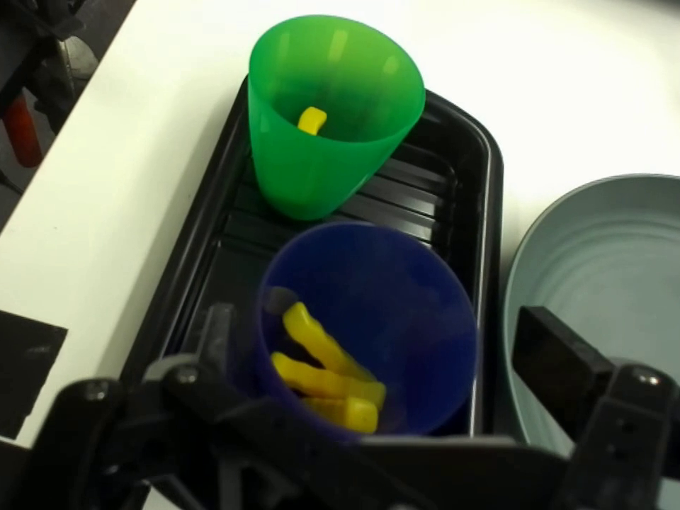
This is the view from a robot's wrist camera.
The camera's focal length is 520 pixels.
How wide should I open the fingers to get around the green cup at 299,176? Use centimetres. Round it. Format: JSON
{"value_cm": 7}
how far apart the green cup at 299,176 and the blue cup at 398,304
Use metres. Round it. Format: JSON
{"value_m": 0.07}
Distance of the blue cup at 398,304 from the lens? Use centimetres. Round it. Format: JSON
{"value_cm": 21}
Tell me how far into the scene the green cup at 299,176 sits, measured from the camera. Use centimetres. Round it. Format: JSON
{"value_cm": 23}
